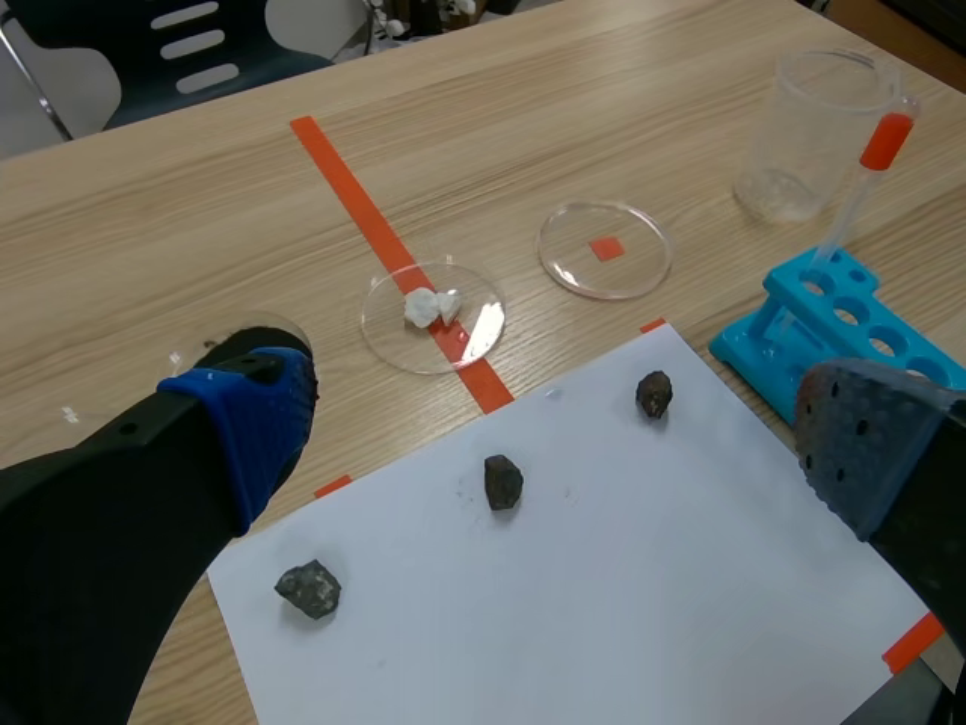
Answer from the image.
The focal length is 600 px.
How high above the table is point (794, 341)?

It's 2.2 cm up.

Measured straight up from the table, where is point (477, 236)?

It's 0.0 cm up.

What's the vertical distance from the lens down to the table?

It's 29.0 cm up.

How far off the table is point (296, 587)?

It's 2.0 cm up.

